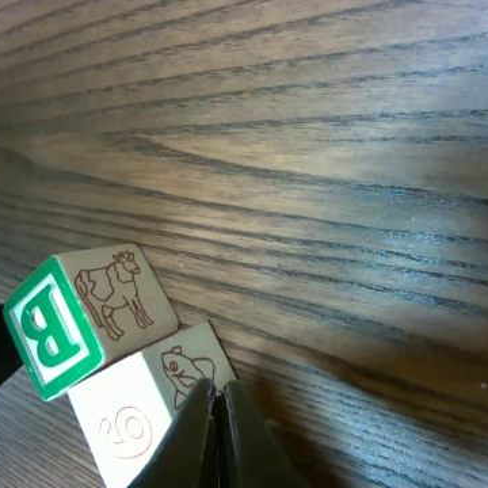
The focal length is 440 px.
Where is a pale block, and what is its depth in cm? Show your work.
Pixel: (126, 401)
Endpoints: (89, 440), (230, 369)
Apparent size = √((230 - 89)² + (440 - 369)²) = 158 px
Real size ≈ 3.9 cm
Distance = focal length × real size / apparent size = 440 × 3.9 / 158 = 10.9 cm
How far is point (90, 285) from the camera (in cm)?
10.9
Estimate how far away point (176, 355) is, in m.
0.11
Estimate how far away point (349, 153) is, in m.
0.10
